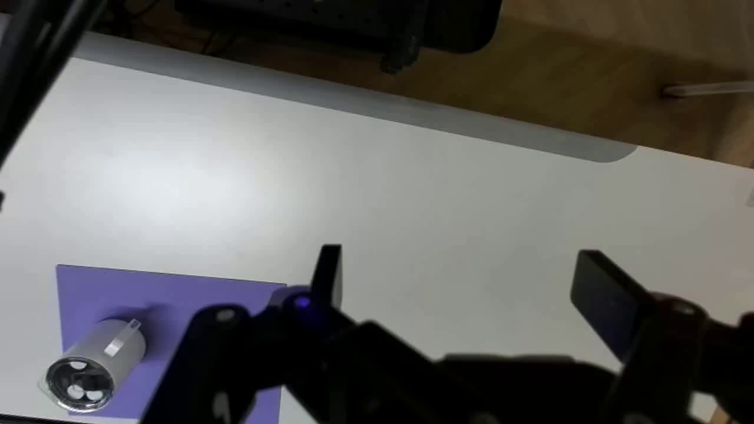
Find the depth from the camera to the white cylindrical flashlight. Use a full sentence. The white cylindrical flashlight has a depth from the camera of 56.8 cm.
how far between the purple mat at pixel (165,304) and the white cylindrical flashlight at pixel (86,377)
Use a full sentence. The distance of the purple mat at pixel (165,304) from the white cylindrical flashlight at pixel (86,377) is about 12.8 cm.
